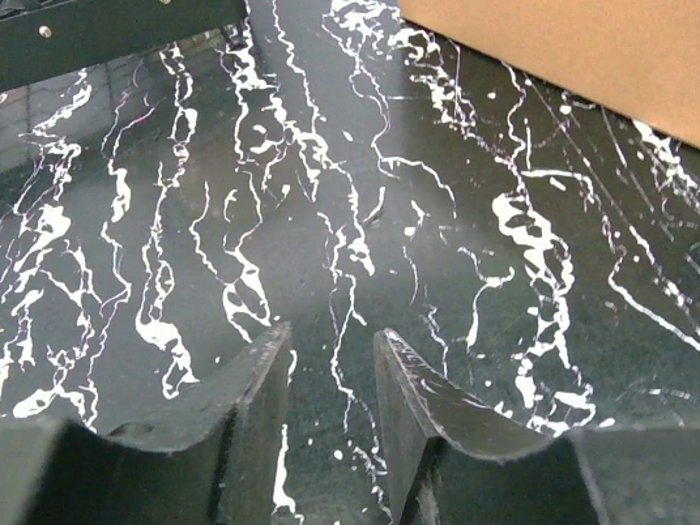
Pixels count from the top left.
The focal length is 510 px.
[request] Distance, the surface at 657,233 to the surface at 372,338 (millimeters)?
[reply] approx 161 mm
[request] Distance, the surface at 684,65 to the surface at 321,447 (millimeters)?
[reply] approx 280 mm
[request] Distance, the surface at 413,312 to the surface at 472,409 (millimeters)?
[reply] approx 183 mm
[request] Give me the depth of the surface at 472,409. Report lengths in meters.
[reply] Maybe 0.088 m.
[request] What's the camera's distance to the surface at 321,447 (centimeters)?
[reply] It's roughly 23.8 cm from the lens.
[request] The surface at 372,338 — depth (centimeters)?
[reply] I'd estimate 26.6 cm.
